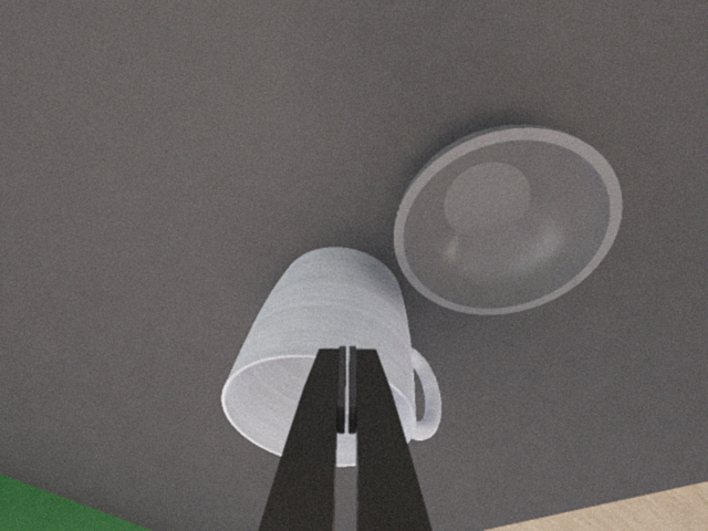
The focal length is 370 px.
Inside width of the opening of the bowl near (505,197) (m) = 0.09
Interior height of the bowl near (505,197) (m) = 0.04
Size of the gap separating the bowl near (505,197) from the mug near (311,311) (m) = 0.02
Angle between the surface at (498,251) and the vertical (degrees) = 47
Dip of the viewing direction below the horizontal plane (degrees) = 53
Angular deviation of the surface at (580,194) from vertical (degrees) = 31
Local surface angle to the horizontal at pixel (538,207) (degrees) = 39
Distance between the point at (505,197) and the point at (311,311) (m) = 0.12
